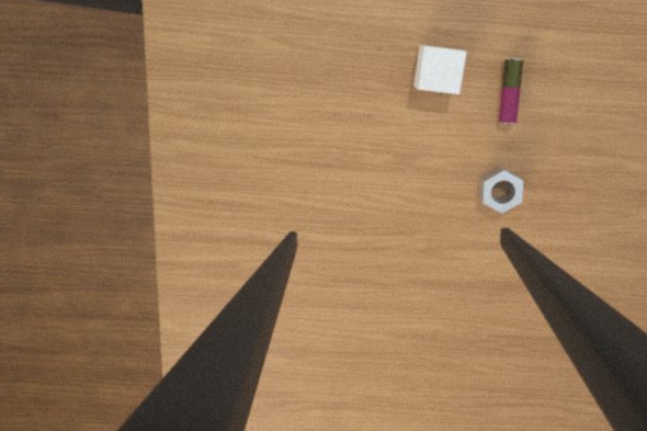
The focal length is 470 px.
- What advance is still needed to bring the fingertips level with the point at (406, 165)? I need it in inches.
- 9.8 inches
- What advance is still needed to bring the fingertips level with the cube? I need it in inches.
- 8.7 inches
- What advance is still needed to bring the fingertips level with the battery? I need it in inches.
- 9.3 inches
